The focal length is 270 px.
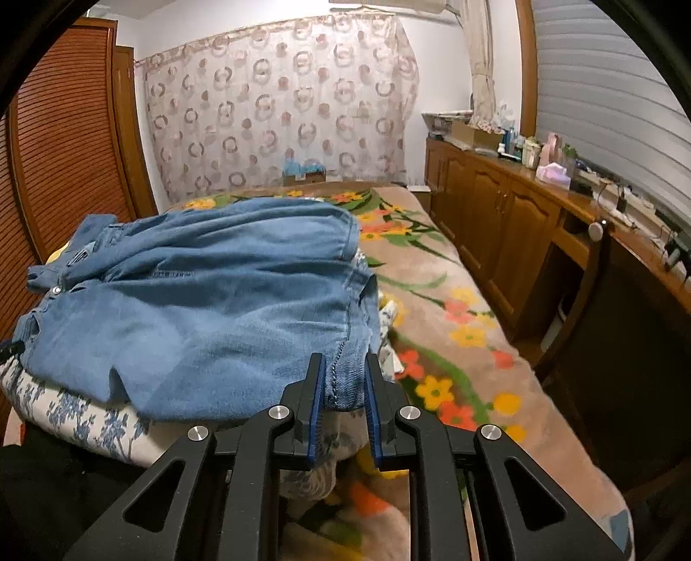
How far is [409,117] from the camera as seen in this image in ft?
5.807

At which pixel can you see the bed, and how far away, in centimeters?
(454, 311), 47.7 centimeters

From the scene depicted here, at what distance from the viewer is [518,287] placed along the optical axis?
103.8cm

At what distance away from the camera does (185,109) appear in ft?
4.963

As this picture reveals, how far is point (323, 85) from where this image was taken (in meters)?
1.578

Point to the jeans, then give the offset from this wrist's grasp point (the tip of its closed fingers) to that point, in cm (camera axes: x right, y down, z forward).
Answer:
(194, 302), offset (-11.6, -3.1, 5.3)

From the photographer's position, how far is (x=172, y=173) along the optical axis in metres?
1.874

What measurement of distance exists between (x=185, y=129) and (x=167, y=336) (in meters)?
2.385

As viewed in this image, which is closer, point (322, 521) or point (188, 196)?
point (322, 521)

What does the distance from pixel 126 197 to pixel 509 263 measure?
6.793 ft

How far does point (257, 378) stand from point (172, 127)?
2511 millimetres

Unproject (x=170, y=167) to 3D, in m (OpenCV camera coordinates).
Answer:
(-1.565, -1.144, 1.833)

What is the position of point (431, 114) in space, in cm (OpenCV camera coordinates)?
(68.7, -141.6, 166.5)

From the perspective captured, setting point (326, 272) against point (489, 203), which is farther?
point (489, 203)

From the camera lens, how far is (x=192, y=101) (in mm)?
1480

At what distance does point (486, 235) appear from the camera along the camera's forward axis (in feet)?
4.147

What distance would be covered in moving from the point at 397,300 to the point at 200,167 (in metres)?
2.231

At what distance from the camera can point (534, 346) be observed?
1112 millimetres

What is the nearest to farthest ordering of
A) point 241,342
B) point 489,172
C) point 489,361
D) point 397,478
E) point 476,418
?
1. point 241,342
2. point 397,478
3. point 476,418
4. point 489,361
5. point 489,172
